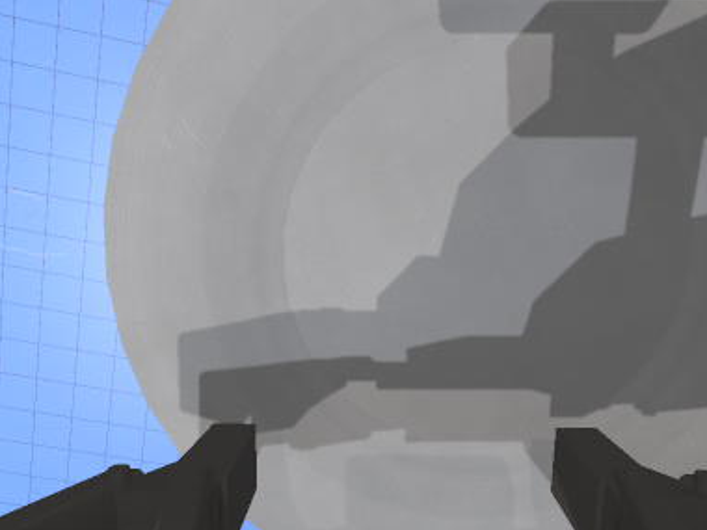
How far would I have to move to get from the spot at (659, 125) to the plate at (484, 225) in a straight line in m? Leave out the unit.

0.060

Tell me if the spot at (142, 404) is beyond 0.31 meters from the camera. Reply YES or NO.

NO

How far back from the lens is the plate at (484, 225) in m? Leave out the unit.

0.169

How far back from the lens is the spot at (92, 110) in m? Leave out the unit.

0.169

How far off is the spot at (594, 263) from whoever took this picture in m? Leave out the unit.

0.170

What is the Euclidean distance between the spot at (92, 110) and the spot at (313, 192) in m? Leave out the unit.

0.069

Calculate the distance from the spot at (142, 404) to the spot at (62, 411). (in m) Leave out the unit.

0.027

